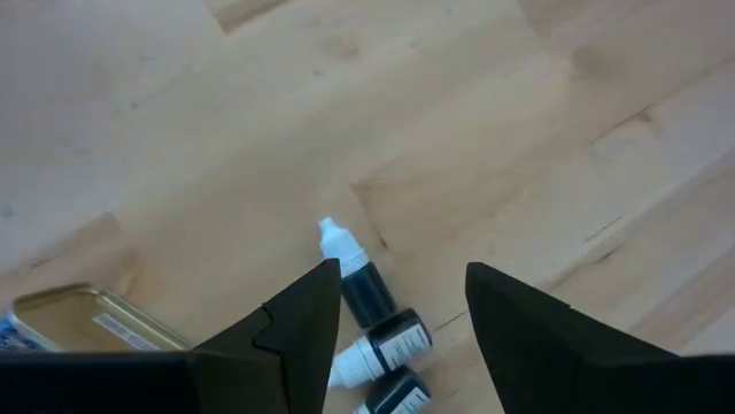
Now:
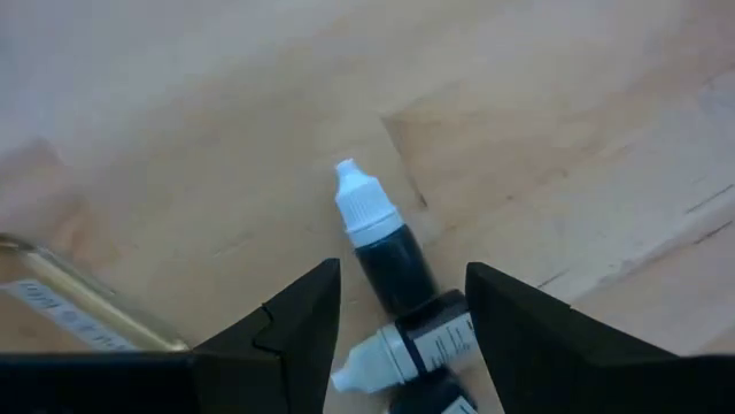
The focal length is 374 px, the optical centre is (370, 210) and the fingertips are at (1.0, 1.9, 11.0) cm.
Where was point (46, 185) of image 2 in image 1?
[112, 246]
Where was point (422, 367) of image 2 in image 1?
[386, 367]
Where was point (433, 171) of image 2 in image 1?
[390, 221]
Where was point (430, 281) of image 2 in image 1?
[390, 303]
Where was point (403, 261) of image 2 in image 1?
[370, 289]
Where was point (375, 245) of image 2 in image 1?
[350, 277]
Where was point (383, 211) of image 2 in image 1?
[354, 252]
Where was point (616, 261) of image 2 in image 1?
[535, 279]
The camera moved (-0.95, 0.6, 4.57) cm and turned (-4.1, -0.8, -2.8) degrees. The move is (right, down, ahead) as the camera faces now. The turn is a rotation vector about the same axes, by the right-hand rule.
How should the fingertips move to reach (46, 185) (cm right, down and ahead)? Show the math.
Match in image 1: (112, 246)
Lens distortion: small
Without the rotation = (112, 246) rotated by (4.1, 0.8, 2.8) degrees = (120, 207)
Parallax in x = 120 − 46 = 74 px
Pixels from centre = 120 − 370 = -250 px
Depth = (focal length × move right − pixels from centre × move ahead) ÷ parallax = (374 × (-0.95) − (-250) × 4.57) ÷ 74 = (-355.3 − (-1142.5)) ÷ 74 = 787.2 ÷ 74 = 10.6 cm
Right of the camera = (x − centre x) × depth ÷ focal length = (46 − 370) × 10.6 ÷ 374 = -9.2 cm
Down from the camera = (y − centre y) × depth ÷ focal length = (185 − 210) × 10.6 ÷ 374 = -0.7 cm
Offset = (right, down, depth) − fingertips = (-9.2, -0.7, 10.6) − (1.0, 1.9, 11.0) = (-10.2, -2.6, -0.4) cm
Between the fingers? no
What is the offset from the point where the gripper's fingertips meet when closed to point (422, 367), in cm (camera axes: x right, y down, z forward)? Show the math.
Match in image 1: (386, 367)
Lens distortion: small
Without the rotation = (386, 367) rotated by (4.1, 0.8, 2.8) degrees = (384, 337)
Parallax in x = 384 − 422 = -38 px
Pixels from centre = 384 − 370 = 14 px
Depth = (focal length × move right − pixels from centre × move ahead) ÷ parallax = (374 × (-0.95) − 14 × 4.57) ÷ (-38) = (-355.3 − 63.98) ÷ (-38) = -419.28 ÷ (-38) = 11.0 cm
Right of the camera = (x − centre x) × depth ÷ focal length = (422 − 370) × 11.0 ÷ 374 = 1.5 cm
Down from the camera = (y − centre y) × depth ÷ focal length = (367 − 210) × 11.0 ÷ 374 = 4.6 cm
Offset = (right, down, depth) − fingertips = (1.5, 4.6, 11.0) − (1.0, 1.9, 11.0) = (0.5, 2.7, 0.0) cm
Between the fingers? no
